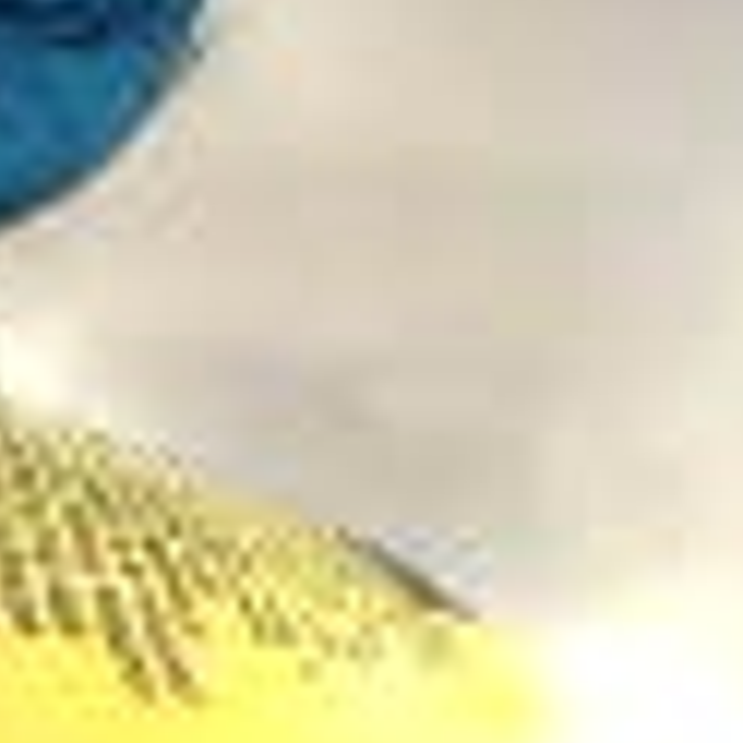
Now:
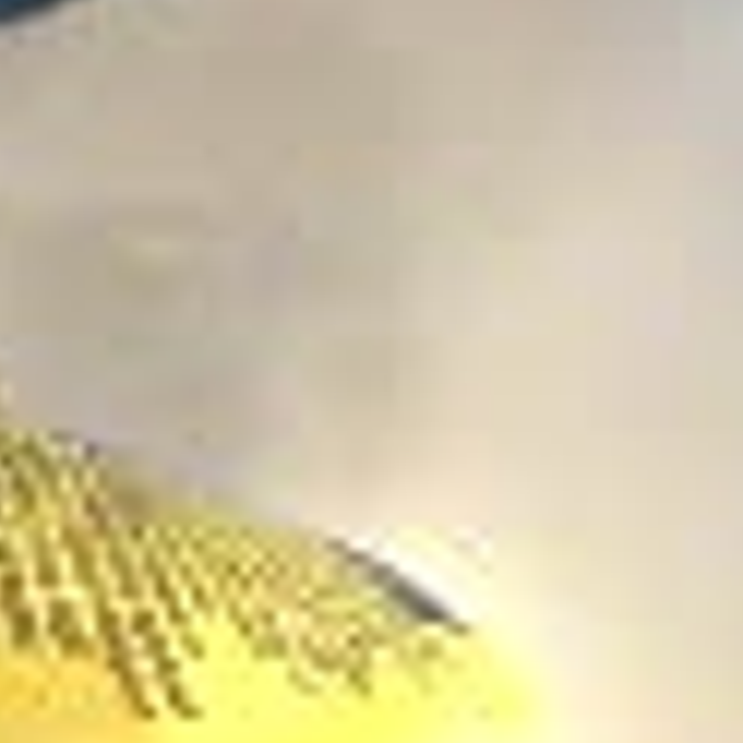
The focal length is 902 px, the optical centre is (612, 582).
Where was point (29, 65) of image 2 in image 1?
[81, 249]
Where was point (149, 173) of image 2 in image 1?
[217, 325]
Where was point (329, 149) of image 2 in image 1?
[389, 265]
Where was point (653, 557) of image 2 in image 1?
out of view
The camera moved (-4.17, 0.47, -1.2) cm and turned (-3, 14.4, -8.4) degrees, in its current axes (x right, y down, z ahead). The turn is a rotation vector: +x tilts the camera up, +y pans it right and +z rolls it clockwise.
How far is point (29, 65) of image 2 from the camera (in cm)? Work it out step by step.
In image 1: (81, 249)
Lens distortion: too large to triangulate
Depth ~ 23.7 cm
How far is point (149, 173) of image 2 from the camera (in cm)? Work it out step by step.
In image 1: (217, 325)
Lens distortion: too large to triangulate
Depth ~ 27.0 cm
